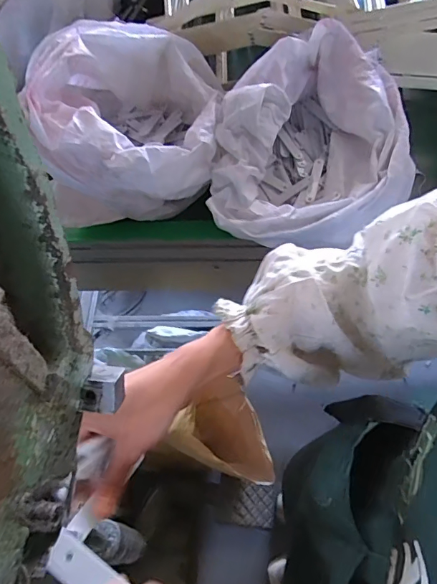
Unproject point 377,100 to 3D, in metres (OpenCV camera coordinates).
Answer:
(0.248, -0.299, 0.687)

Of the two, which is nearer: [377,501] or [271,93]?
[377,501]

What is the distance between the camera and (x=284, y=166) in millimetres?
796

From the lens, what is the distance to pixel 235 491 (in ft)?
3.86

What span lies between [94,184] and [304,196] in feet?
1.14

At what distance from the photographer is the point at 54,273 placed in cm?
19.9

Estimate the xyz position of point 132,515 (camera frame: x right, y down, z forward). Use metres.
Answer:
(-0.218, 0.563, 1.110)

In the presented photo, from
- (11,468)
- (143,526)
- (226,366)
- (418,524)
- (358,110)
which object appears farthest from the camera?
(143,526)

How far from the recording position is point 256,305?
1.149 ft

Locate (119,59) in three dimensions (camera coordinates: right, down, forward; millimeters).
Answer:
(-161, -377, 714)

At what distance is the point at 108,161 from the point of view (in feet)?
2.06

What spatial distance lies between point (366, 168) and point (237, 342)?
0.51 metres

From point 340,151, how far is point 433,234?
0.49 m

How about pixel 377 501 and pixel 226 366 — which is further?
pixel 377 501

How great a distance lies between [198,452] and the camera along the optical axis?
1001 millimetres

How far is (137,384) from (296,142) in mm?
627

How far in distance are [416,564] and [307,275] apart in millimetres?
205

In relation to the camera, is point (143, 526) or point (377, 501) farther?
point (143, 526)

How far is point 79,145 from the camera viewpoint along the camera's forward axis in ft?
1.99

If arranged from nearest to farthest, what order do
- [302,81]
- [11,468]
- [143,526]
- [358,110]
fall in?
[11,468]
[358,110]
[302,81]
[143,526]

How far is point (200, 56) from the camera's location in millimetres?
784

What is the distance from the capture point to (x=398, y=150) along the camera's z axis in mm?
665

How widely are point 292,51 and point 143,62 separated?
9.85 inches
